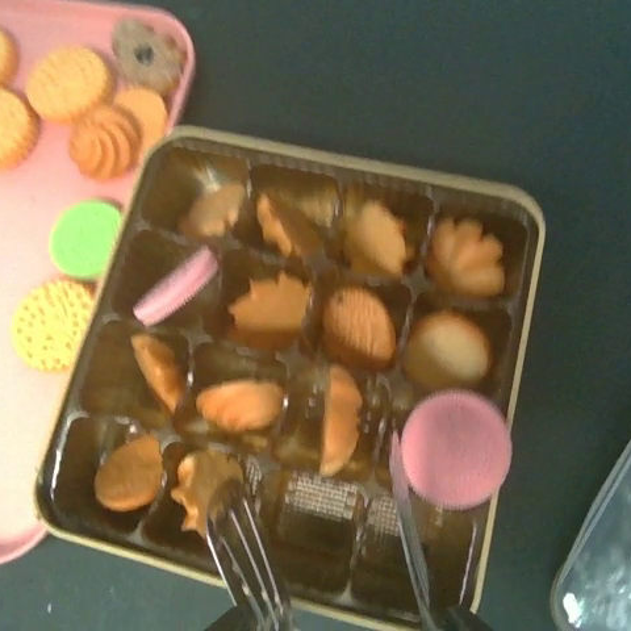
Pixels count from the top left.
Q: If you cut the photo in half but wanted to keep the orange cookie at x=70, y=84, which half would you throw away, right or left?
(A) right
(B) left
A: A
Q: Which way should the wrist camera pan, right or left, to bring the orange cookie to the middle of the image?
(A) left
(B) right
A: A
